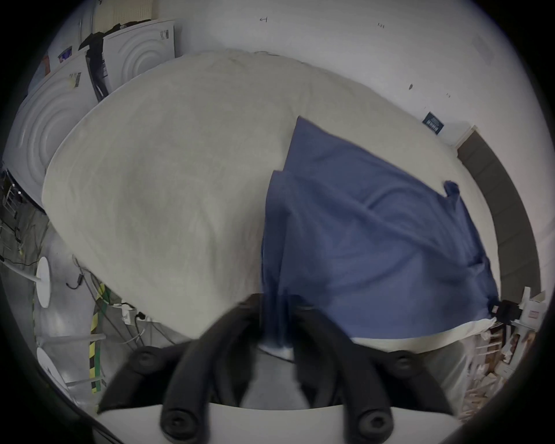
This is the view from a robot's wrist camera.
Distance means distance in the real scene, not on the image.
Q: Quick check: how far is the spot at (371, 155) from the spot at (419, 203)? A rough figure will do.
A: 13 cm
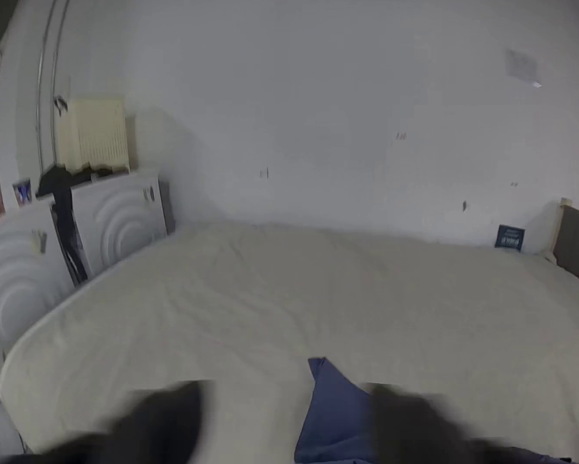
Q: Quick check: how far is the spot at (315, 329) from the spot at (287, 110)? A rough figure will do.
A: 101 cm
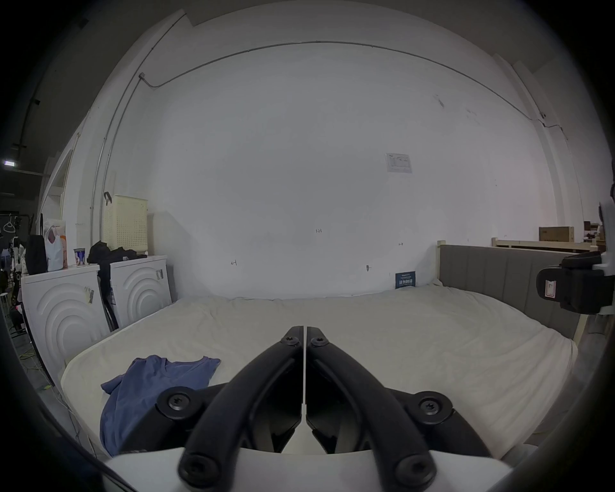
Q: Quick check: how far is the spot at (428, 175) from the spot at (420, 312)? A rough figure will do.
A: 113 cm
